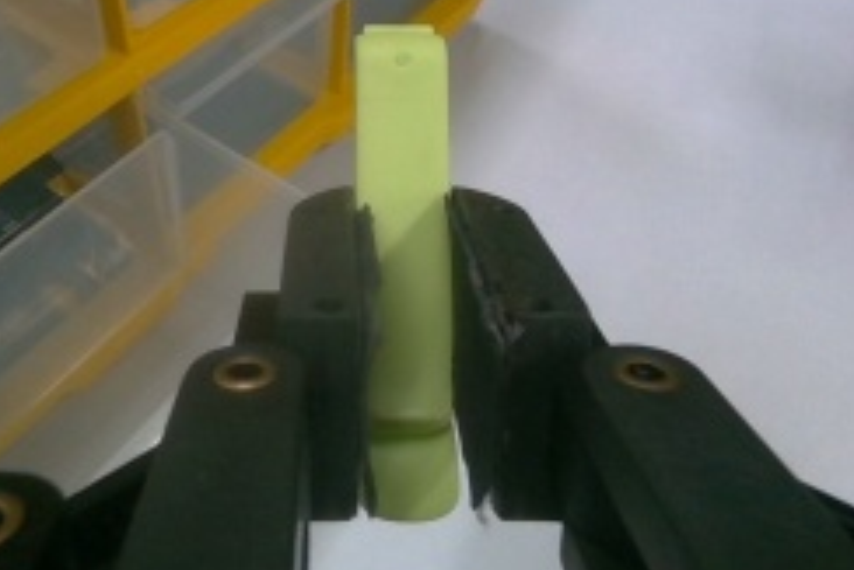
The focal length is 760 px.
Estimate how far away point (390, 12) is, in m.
0.390
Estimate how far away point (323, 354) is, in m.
0.074
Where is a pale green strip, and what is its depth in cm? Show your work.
Location: (404, 222)
Opposite edges: (399, 25), (409, 518)
Span in pixels = √((409 - 399)² + (518 - 25)²) = 493 px
Real span ≈ 5.8 cm
Distance = focal length × real span / span in pixels = 760 × 5.8 / 493 = 8.9 cm
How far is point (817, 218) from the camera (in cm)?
36.8
